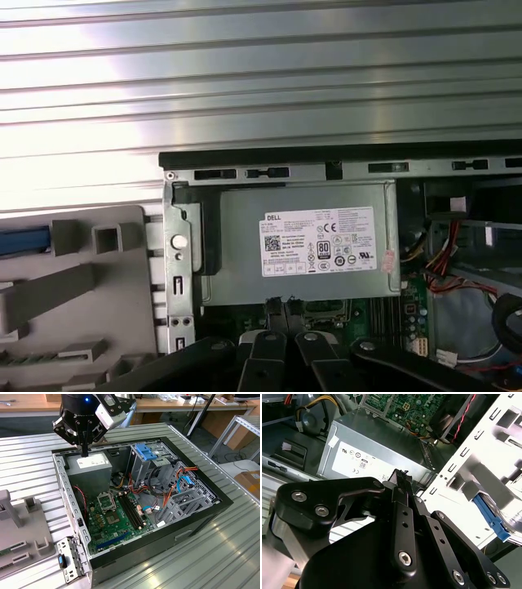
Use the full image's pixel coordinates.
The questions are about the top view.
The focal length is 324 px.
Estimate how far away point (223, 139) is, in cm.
37.4
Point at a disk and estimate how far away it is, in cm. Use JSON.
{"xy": [23, 241], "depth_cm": 29.0}
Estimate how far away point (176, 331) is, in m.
0.197
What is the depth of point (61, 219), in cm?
33.9
